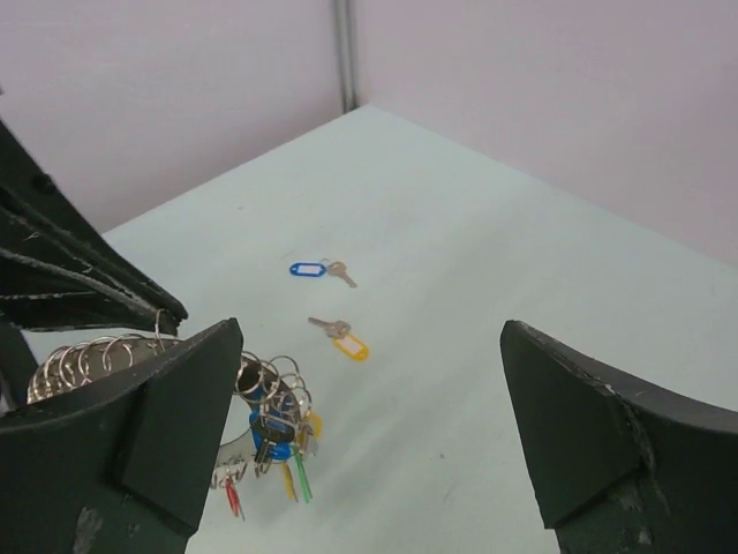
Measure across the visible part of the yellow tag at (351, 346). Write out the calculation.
Real span ≈ 3.7 cm
Opposite edges: (341, 338), (365, 358)
Apparent span = √((365 − 341)² + (358 − 338)²) = 31 px
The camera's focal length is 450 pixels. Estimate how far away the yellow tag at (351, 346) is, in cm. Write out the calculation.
Distance = focal length × real span ÷ apparent span = 450 × 3.7 ÷ 31 = 53.7 cm
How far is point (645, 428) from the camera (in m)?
0.071
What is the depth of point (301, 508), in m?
0.399
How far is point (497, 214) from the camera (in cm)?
66.4
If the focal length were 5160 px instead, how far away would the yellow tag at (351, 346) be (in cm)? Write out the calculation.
Distance = focal length × real span ÷ apparent span = 5160 × 3.7 ÷ 31 = 615.9 cm
